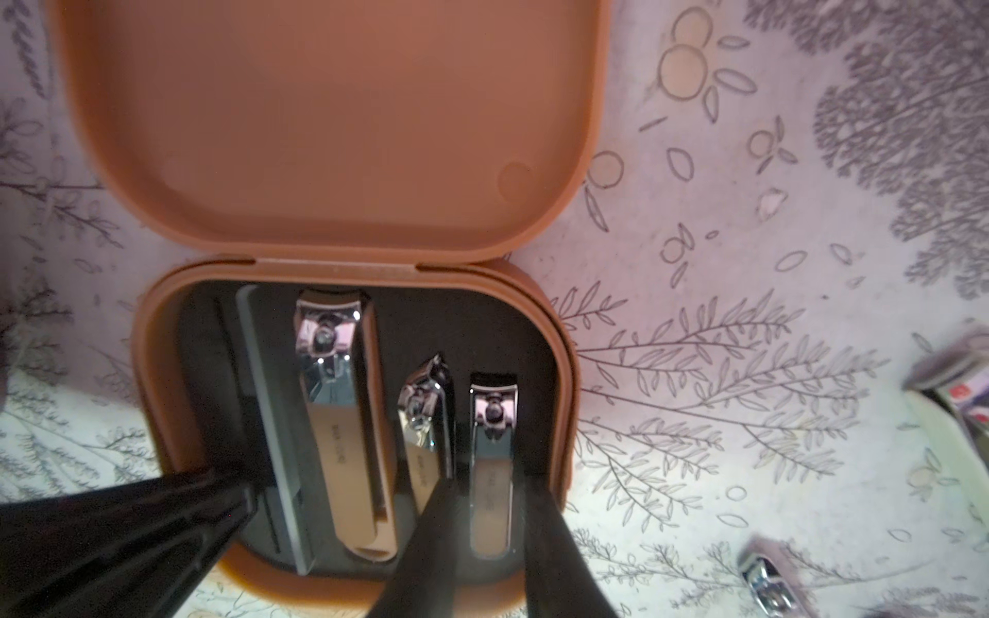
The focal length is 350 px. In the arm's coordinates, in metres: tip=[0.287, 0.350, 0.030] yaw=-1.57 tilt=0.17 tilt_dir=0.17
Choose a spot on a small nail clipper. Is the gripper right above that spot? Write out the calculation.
Small nail clipper: at (493, 423)
Going straight down, the gripper lands at: (491, 494)
Gap right in the picture ≈ 0.001 m
Gap up in the picture ≈ 0.023 m
Picture right, in the arm's axes = (cos(yaw), sin(yaw)) = (cos(-1.57), sin(-1.57)) = (0.001, -1.000)
Picture up, in the arm's axes = (-sin(yaw), cos(yaw)) = (1.000, 0.001)
Move = gap right · picture right + gap up · picture up = 0.001 · (0.001, -1.000) + 0.023 · (1.000, 0.001) = (0.023, -0.001) m
Goal = tip + move = (0.287, 0.350) + (0.023, -0.001) = (0.310, 0.349) m
Distance to move = √(0.023² + (-0.001)²) = 0.023 m
Lined up (within 0.02 m)? 0.023 ≥ 0.02, so no
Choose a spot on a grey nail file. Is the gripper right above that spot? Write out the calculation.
Grey nail file: at (267, 386)
Going straight down, the gripper lands at: (491, 494)
Gap right in the picture ≈ -0.059 m
Gap up in the picture ≈ 0.030 m
Picture right, in the arm's axes = (cos(yaw), sin(yaw)) = (cos(-1.57), sin(-1.57)) = (0.001, -1.000)
Picture up, in the arm's axes = (-sin(yaw), cos(yaw)) = (1.000, 0.001)
Move = gap right · picture right + gap up · picture up = -0.059 · (0.001, -1.000) + 0.030 · (1.000, 0.001) = (0.030, 0.059) m
Goal = tip + move = (0.287, 0.350) + (0.030, 0.059) = (0.317, 0.409) m
Distance to move = √(0.030² + 0.059²) = 0.066 m
Lined up (within 0.02 m)? 0.066 ≥ 0.02, so no
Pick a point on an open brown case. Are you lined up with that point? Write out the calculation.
Open brown case: at (564, 375)
Going straight down, the gripper lands at: (491, 494)
Gap right in the picture ≈ 0.017 m
Gap up in the picture ≈ 0.039 m
Picture right, in the arm's axes = (cos(yaw), sin(yaw)) = (cos(-1.57), sin(-1.57)) = (0.001, -1.000)
Picture up, in the arm's axes = (-sin(yaw), cos(yaw)) = (1.000, 0.001)
Move = gap right · picture right + gap up · picture up = 0.017 · (0.001, -1.000) + 0.039 · (1.000, 0.001) = (0.039, -0.017) m
Goal = tip + move = (0.287, 0.350) + (0.039, -0.017) = (0.326, 0.333) m
Distance to move = √(0.039² + (-0.017)²) = 0.043 m
Lined up (within 0.02 m)? 0.043 ≥ 0.02, so no
